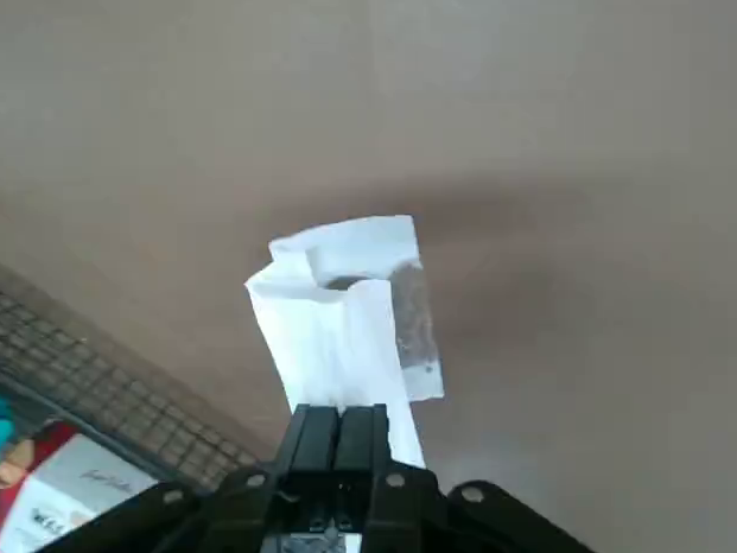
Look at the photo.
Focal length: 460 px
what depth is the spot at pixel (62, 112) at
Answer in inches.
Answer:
9.4 inches.
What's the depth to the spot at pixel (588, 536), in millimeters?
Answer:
292 millimeters.
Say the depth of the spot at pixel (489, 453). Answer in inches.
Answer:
11.0 inches.
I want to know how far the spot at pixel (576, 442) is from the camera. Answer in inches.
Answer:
10.6 inches.
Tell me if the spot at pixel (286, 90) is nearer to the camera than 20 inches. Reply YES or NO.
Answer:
YES.
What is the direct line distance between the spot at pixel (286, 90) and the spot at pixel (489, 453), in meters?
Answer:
0.236 meters.
